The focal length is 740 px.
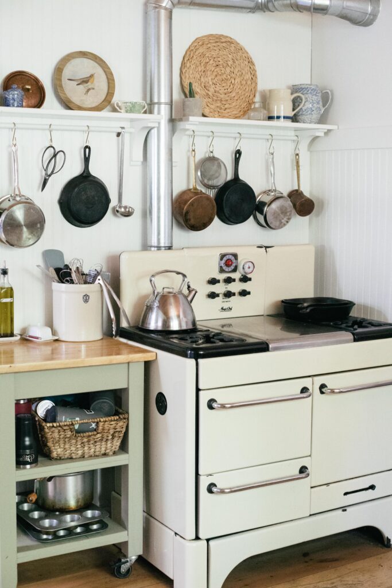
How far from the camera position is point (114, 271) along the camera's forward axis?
300 cm

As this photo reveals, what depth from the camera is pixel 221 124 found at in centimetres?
308

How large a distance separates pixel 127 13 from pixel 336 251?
134 centimetres

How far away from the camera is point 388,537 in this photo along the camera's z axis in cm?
283

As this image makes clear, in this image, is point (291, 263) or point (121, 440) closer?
point (121, 440)

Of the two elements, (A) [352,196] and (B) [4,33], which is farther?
(A) [352,196]

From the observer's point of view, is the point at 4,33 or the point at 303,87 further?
the point at 303,87

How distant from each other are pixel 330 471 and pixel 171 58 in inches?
66.4

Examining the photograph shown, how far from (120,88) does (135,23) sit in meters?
0.27

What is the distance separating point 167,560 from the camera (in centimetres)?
252

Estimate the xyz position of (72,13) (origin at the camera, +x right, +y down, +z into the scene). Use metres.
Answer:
(-0.47, -1.06, 2.81)

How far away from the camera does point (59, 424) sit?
243 centimetres

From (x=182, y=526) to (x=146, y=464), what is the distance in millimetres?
307

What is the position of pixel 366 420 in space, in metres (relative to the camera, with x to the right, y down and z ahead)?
(0.62, 0.46, 2.72)

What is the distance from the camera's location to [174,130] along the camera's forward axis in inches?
117

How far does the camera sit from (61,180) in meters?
2.85

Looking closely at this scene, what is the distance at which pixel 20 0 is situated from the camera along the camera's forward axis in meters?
2.71

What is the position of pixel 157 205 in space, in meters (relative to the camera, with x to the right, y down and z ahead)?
(-0.15, -0.35, 2.95)

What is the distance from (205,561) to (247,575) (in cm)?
29

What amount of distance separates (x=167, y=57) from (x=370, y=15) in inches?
33.3

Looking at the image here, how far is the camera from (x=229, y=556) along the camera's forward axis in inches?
97.0
